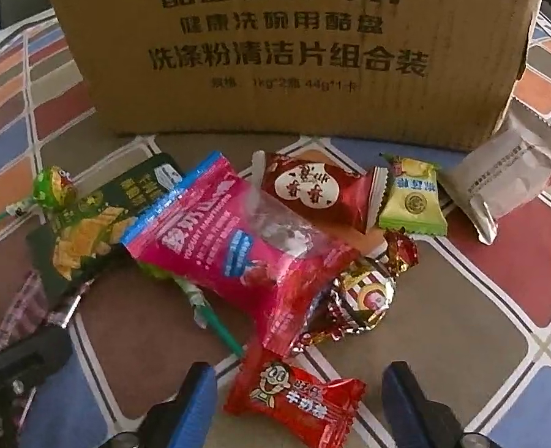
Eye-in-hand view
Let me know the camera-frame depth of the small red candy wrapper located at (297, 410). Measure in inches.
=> About 4.1 in
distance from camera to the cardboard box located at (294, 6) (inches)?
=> About 5.5 in
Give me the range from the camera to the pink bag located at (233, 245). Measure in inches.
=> About 4.9 in
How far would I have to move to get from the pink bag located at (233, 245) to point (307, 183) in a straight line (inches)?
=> About 1.9 in
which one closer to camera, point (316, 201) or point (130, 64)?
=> Point (316, 201)
